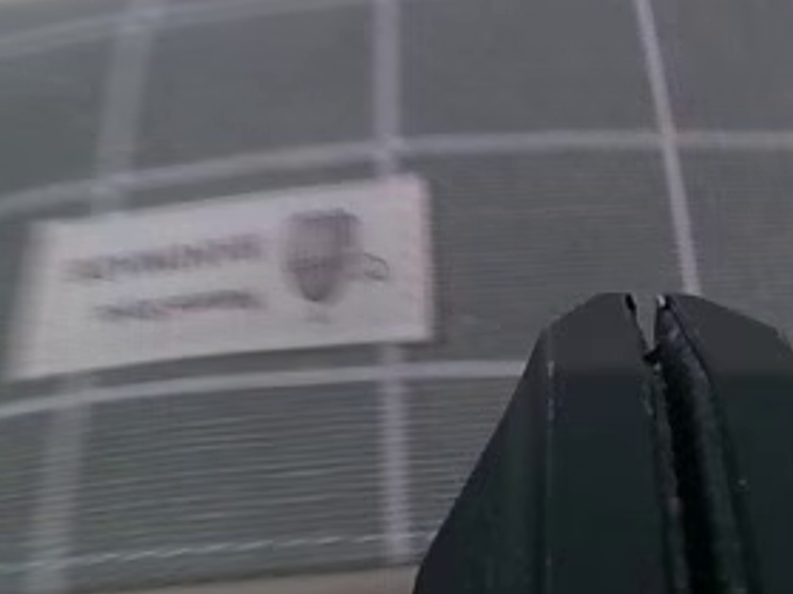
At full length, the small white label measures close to 6.1 cm.
